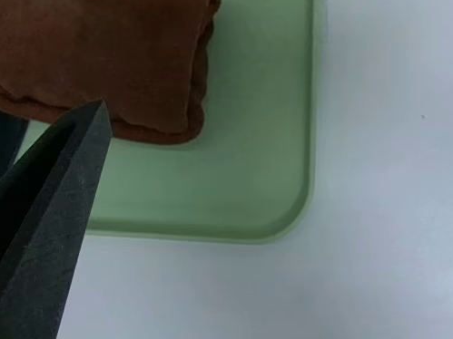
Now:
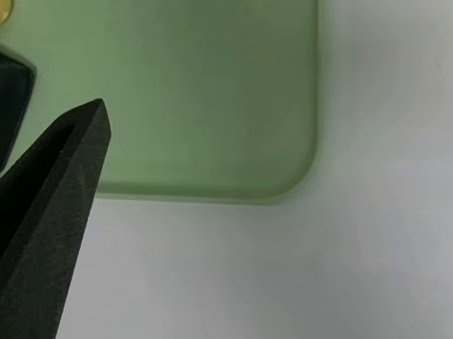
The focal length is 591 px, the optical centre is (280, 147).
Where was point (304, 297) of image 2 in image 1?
[293, 333]
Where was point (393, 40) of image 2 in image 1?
[381, 87]
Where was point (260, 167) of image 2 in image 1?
[252, 206]
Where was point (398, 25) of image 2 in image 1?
[387, 74]
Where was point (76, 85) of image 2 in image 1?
hidden
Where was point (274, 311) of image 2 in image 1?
out of view
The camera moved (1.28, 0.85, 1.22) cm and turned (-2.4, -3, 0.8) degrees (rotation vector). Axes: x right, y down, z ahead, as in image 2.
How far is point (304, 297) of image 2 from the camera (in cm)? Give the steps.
Match in image 1: (293, 333)
Lens distortion: small
With the camera's turn undone = (293, 333) rotated by (2.4, 3, -0.8) degrees = (326, 306)
Parallax in x = 326 - 304 = 22 px
Pixels from centre = 326 - 280 = 46 px
Depth = (focal length * move right - pixels from centre * move ahead) / parallax = (591 * 1.28 - 46 * 1.22) / 22 = (756.48 - 56.12) / 22 = 700.36 / 22 = 31.8 cm
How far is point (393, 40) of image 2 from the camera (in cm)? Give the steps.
Match in image 1: (381, 87)
Lens distortion: small
With the camera's turn undone = (381, 87) rotated by (2.4, 3, -0.8) degrees = (413, 59)
Parallax in x = 413 - 393 = 20 px
Pixels from centre = 413 - 280 = 133 px
Depth = (focal length * move right - pixels from centre * move ahead) / parallax = (591 * 1.28 - 133 * 1.22) / 20 = (756.48 - 162.26) / 20 = 594.22 / 20 = 29.7 cm
